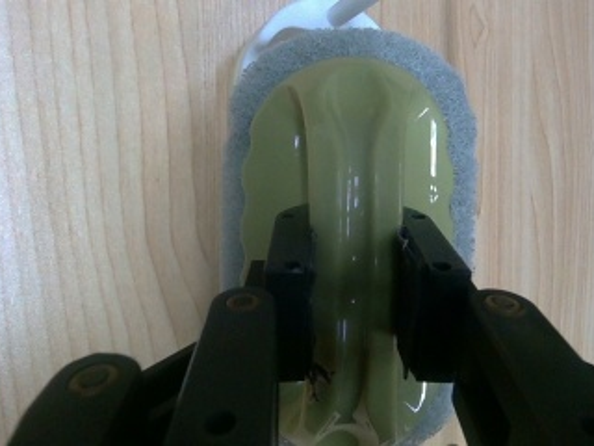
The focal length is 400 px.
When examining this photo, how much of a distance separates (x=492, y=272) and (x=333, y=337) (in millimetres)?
183

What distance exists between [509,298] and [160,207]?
12.3 cm

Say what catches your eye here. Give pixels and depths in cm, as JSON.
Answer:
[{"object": "scrubber", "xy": [353, 140], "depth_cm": 9.1}]

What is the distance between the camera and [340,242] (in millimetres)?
88

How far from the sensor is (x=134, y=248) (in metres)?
0.15

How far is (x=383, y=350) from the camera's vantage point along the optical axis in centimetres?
8.8

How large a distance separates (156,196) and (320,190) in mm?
85

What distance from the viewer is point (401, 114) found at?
9.4 cm

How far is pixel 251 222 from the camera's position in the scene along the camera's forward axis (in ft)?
0.36

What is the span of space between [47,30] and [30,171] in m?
0.05

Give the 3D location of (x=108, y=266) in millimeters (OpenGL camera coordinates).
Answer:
(-68, -16, -147)

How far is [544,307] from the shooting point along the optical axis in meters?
0.26

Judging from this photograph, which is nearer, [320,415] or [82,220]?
[320,415]

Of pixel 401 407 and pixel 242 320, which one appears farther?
pixel 401 407

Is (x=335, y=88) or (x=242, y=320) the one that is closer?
(x=242, y=320)

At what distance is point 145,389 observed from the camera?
0.208ft

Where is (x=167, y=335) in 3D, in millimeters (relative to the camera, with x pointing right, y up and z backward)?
(-50, -44, -158)

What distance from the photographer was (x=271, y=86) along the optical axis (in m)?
0.11
